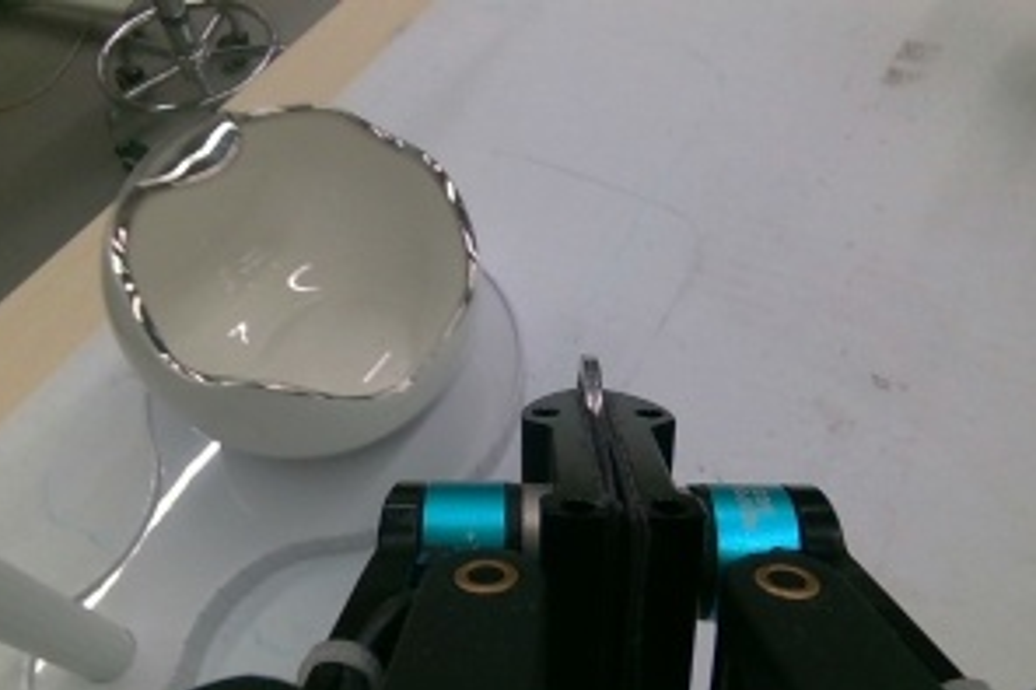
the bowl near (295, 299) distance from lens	33 cm
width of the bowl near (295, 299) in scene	12 cm
